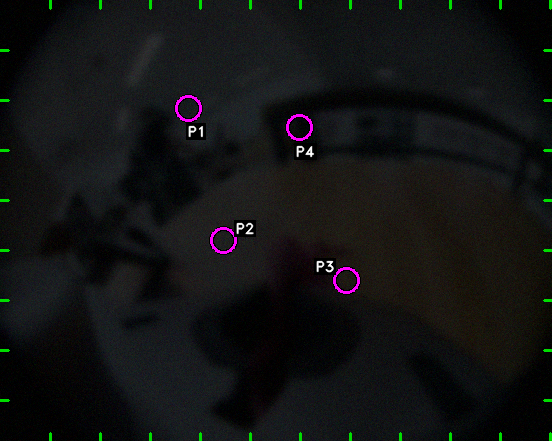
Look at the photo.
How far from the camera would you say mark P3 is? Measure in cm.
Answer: About 11.6 cm.
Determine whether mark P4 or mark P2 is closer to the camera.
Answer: Going with mark P2.
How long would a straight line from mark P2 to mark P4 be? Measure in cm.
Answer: approx 54.1 cm
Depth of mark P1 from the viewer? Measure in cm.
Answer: Somewhere near 357.3 cm.
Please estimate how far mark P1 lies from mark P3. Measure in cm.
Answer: Around 659.6 cm, point to point.
